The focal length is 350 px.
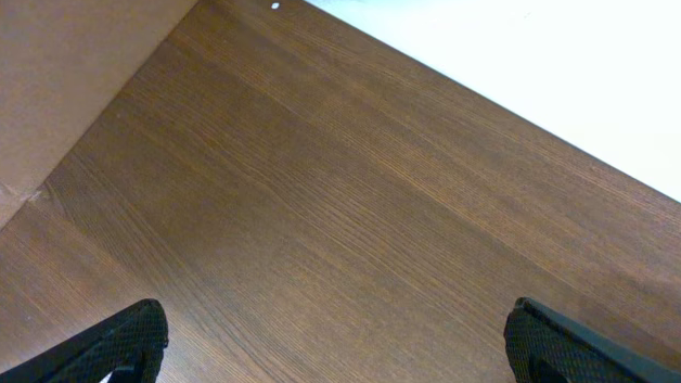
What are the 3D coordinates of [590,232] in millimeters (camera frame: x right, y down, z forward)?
(285, 47, 396)

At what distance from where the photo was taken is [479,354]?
0.375 m

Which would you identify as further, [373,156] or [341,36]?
[341,36]

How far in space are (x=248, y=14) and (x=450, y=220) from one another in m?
0.404

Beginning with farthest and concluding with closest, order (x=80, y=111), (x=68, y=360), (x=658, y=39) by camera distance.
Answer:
(x=80, y=111)
(x=658, y=39)
(x=68, y=360)

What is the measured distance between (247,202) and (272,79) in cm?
17.2

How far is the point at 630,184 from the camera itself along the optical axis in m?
0.405

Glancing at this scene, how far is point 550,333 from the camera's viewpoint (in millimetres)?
76

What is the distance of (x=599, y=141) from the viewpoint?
0.417m

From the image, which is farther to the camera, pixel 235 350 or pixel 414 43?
pixel 414 43

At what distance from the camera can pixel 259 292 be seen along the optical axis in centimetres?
41.0

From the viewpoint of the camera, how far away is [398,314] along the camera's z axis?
0.392 meters

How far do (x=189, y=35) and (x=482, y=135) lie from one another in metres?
0.432

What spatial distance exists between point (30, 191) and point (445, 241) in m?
0.538

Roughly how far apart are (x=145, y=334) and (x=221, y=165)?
0.390 m

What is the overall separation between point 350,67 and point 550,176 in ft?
0.936

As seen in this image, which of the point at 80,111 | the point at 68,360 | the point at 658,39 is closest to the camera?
the point at 68,360

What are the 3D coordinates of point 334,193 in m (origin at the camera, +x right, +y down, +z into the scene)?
(-0.007, 0.003, 0.432)

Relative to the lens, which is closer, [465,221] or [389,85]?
[465,221]

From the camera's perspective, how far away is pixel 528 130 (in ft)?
1.416

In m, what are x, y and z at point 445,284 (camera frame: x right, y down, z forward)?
(0.118, 0.105, 0.395)

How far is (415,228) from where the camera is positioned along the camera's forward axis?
0.414 metres

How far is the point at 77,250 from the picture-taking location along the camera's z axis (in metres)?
0.443
